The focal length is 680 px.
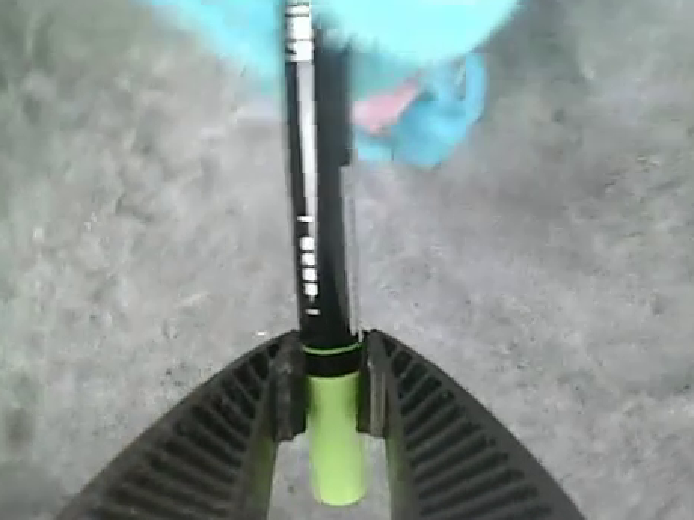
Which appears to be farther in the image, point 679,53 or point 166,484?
point 679,53

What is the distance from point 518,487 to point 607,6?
146 mm

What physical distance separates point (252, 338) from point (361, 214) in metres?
0.055

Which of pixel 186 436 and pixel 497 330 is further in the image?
pixel 497 330

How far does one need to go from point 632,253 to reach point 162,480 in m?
0.167

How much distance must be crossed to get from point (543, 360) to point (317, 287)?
12.4 centimetres

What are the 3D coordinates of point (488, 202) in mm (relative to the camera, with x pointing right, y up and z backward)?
(43, 18, -206)

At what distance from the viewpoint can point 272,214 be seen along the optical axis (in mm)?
208

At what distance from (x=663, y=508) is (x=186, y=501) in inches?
8.32

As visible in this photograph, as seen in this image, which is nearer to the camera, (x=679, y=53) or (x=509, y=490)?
(x=509, y=490)

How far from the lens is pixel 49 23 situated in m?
0.190

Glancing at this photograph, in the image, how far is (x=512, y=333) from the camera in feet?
0.722

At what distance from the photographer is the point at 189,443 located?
0.327 feet

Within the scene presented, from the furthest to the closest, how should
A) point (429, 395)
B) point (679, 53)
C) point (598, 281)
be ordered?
point (598, 281) → point (679, 53) → point (429, 395)

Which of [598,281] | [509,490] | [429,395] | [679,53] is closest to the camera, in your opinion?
[509,490]

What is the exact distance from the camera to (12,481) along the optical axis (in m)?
0.244

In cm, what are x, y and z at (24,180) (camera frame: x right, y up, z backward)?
(-9.4, 2.4, -20.6)

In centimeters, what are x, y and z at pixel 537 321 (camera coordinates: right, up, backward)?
(6.2, -2.0, -21.9)

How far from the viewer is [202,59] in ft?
0.630

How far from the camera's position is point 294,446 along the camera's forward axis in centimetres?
23.7

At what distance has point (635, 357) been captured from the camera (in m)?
0.222

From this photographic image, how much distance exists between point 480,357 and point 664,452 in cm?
7.6

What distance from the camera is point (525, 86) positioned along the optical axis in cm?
19.3
